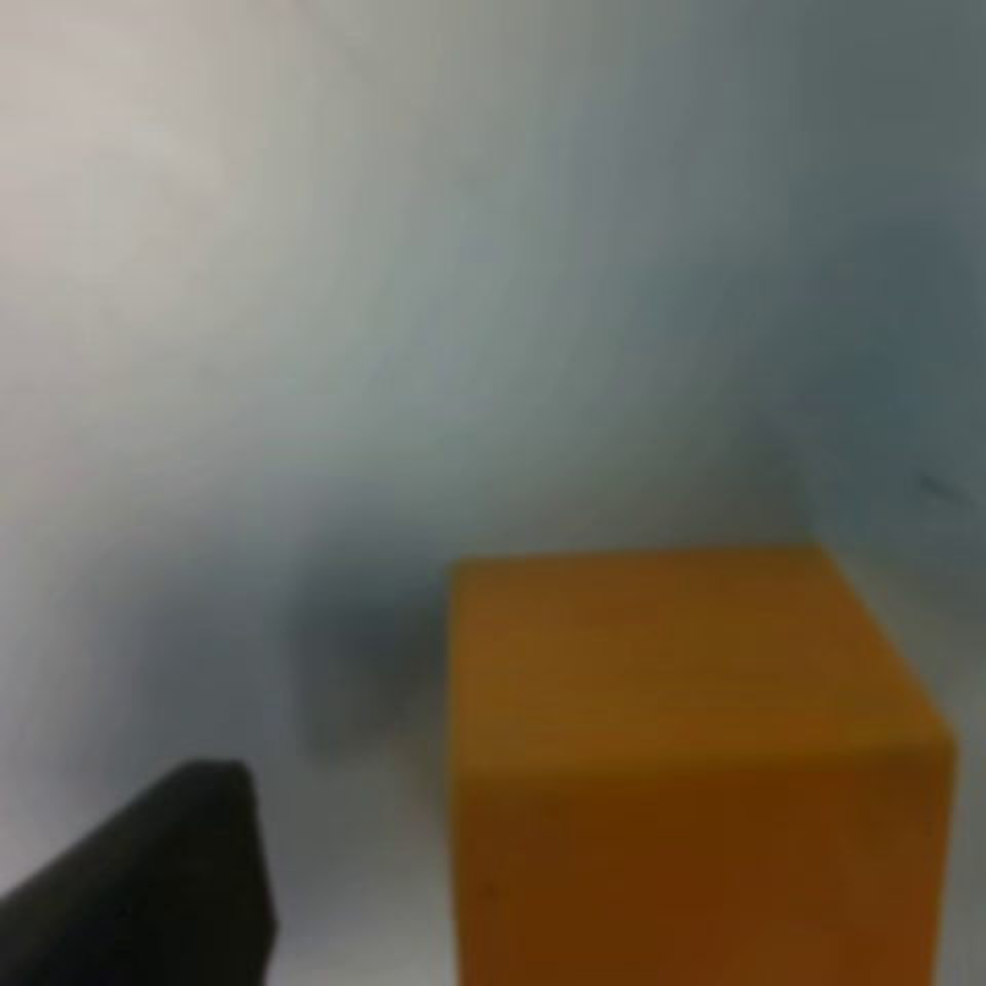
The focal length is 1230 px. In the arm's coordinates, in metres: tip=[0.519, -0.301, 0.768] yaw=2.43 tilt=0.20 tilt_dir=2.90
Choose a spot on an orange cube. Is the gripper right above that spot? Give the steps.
Orange cube: at (697, 763)
Going straight down, the gripper lands at: (701, 818)
Gap right in the image ≈ -0.006 m
Gap up in the image ≈ 0.019 m
Image right, in the arm's axes = (cos(yaw), sin(yaw)) = (cos(2.43), sin(2.43)) = (-0.757, 0.653)
Image up, in the arm's axes = (-sin(yaw), cos(yaw)) = (-0.653, -0.757)
Move = gap right × image right + gap up × image up = -0.006 × (-0.757, 0.653) + 0.019 × (-0.653, -0.757) = (-0.008, -0.018) m
Target = tip + move = (0.519, -0.301) + (-0.008, -0.018) = (0.511, -0.319) m
Length of the move = √((-0.008)² + (-0.018)²) = 0.01970 m
Lined up (within 0.02 m)? 0.01970 < 0.02, so yes
